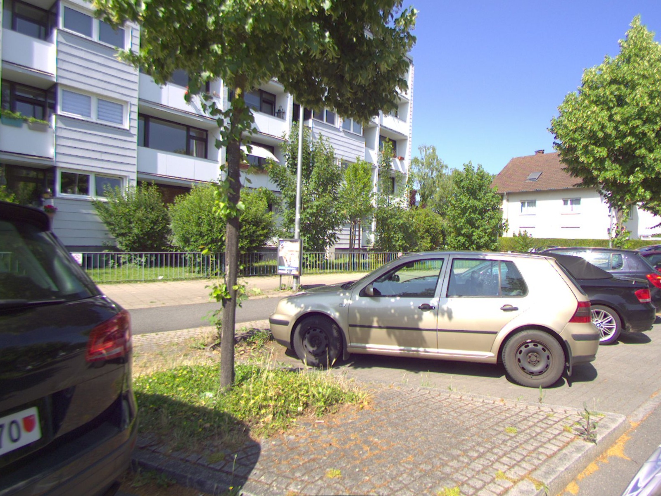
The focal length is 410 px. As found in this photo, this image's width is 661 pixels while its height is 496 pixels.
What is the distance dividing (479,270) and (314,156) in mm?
12009

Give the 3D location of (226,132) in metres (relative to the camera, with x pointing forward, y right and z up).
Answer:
(3.63, -0.92, 0.98)

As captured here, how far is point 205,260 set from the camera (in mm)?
12945

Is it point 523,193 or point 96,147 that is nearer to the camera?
point 96,147

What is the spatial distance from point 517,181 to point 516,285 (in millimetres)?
44679

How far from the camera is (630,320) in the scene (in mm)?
6142

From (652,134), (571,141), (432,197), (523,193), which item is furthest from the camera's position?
(432,197)

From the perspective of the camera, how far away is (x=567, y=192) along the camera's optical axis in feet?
132

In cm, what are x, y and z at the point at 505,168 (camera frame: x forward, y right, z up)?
(4920, 2127, 930)

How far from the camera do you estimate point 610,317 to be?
6.27 metres

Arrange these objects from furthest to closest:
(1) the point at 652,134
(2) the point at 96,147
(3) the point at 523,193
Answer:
(3) the point at 523,193 → (2) the point at 96,147 → (1) the point at 652,134

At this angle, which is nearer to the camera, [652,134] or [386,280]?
[386,280]

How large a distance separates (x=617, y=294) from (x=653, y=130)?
19.6ft

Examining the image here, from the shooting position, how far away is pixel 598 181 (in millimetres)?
11576

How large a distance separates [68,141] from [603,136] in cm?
1626

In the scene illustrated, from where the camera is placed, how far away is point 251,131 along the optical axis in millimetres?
3708

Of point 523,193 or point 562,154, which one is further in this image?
point 523,193

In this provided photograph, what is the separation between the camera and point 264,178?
20.2 meters

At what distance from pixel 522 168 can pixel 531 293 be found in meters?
47.9

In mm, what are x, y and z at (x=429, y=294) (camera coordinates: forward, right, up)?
(4716, 1146, -513)

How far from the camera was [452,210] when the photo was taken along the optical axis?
2763cm

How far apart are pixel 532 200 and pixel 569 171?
114 feet

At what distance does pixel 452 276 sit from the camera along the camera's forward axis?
196 inches
